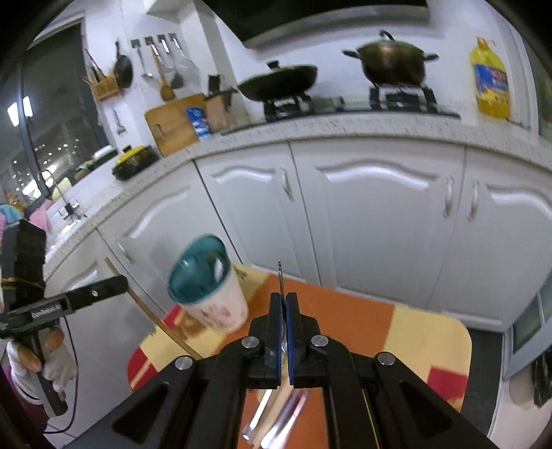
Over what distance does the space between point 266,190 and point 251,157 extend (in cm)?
12.0

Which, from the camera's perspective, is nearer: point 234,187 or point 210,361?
point 210,361

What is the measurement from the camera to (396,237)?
1.738 feet

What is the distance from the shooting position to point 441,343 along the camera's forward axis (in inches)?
9.00

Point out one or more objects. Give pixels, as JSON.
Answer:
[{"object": "metal fork", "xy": [280, 276]}]

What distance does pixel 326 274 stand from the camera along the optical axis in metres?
0.816

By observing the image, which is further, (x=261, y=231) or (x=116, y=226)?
(x=261, y=231)

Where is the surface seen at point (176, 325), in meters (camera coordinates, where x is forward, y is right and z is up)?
(0.404, -0.220, -0.175)

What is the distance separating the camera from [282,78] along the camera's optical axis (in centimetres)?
55.9

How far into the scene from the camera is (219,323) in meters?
0.334

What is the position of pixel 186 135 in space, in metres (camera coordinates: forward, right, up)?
(0.961, -0.489, 0.588)

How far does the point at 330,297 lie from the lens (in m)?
0.366

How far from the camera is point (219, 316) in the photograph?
32.1cm

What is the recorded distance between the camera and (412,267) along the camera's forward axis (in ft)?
1.827

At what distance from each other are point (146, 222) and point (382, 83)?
931 millimetres

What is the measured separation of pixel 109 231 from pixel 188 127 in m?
0.717

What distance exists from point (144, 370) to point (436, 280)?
817 mm

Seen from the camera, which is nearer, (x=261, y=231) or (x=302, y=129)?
(x=302, y=129)
